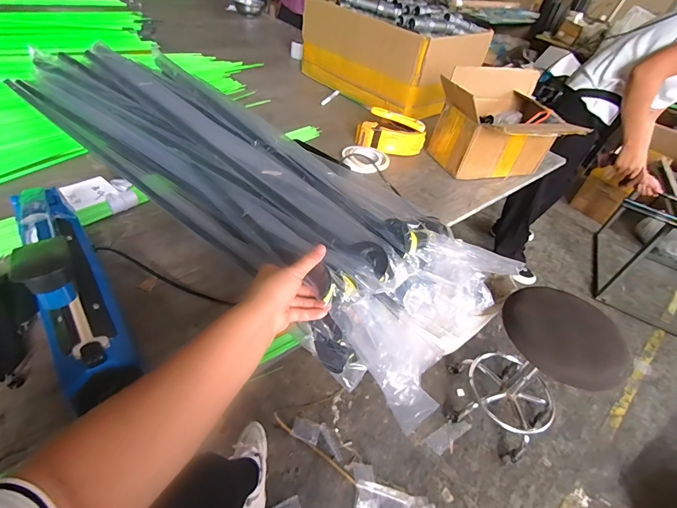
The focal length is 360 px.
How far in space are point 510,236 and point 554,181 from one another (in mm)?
312

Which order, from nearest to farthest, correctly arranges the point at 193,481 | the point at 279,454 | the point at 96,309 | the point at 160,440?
the point at 160,440 → the point at 96,309 → the point at 193,481 → the point at 279,454

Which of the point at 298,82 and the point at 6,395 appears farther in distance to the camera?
the point at 298,82

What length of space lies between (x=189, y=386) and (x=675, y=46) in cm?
148.5

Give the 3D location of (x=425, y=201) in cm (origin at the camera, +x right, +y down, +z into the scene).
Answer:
(18.3, -11.1, 75.8)

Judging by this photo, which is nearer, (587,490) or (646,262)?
(587,490)

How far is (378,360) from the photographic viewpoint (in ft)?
1.290

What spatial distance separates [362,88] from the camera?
1061mm

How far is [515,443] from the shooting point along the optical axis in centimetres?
113.3

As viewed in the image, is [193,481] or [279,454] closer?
[193,481]

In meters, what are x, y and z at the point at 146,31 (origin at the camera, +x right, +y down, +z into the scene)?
(-0.682, -0.789, 1.273)

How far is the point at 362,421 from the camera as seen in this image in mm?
1171

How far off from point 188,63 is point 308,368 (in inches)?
41.38

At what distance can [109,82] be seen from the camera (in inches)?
30.78

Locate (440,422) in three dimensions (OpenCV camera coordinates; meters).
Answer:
(0.340, 0.560, 1.197)

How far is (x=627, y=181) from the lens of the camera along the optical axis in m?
1.221

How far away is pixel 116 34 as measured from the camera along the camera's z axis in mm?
1185

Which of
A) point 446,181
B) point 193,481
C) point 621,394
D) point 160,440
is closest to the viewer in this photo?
point 160,440

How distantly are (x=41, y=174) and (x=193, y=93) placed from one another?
1.122 feet

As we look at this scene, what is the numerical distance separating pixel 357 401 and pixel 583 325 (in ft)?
2.322

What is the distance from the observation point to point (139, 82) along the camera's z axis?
0.755 meters

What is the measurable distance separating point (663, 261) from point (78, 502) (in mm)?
2503

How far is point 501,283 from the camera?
1.180 m
